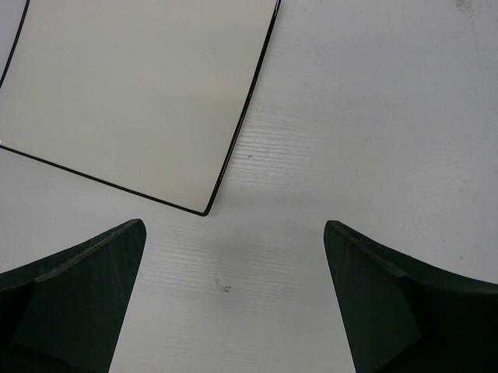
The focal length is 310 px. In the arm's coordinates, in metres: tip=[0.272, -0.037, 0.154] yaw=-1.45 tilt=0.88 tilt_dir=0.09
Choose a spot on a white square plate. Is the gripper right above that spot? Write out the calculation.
White square plate: at (141, 93)
Spot straight below the gripper: (233, 209)
Gap right in the image: about -0.087 m
Gap up in the image: about 0.109 m
Image right, in the arm's axes = (cos(yaw), sin(yaw)) = (cos(-1.45), sin(-1.45)) = (0.121, -0.993)
Image up, in the arm's axes = (-sin(yaw), cos(yaw)) = (0.993, 0.121)
Move = gap right * image right + gap up * image up = -0.087 * (0.121, -0.993) + 0.109 * (0.993, 0.121) = (0.098, 0.100) m
New position = tip + move = (0.272, -0.037) + (0.098, 0.100) = (0.370, 0.063) m
Length of the move = sqrt(0.098^2 + 0.100^2) = 0.140 m
Lined up (within 0.02 m)? 0.140 >= 0.02, so no
